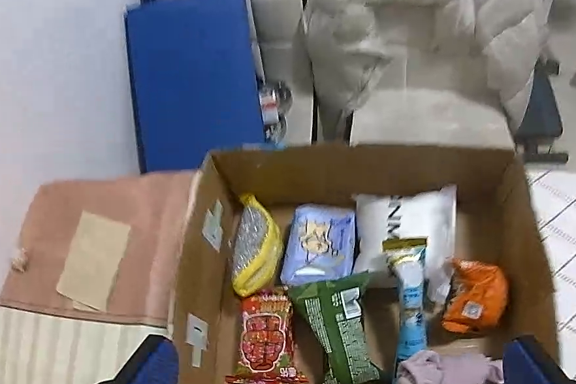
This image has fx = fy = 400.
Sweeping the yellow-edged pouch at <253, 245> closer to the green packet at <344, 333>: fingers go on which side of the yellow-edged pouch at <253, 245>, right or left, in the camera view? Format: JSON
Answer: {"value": "left"}
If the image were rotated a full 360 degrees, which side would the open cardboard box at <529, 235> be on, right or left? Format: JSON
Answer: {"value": "right"}
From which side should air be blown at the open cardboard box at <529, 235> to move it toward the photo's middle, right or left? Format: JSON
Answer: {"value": "right"}
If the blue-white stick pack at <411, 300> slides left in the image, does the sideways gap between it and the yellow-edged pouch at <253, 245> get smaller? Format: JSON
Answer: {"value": "yes"}
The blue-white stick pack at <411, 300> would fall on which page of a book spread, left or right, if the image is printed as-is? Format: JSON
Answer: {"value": "right"}
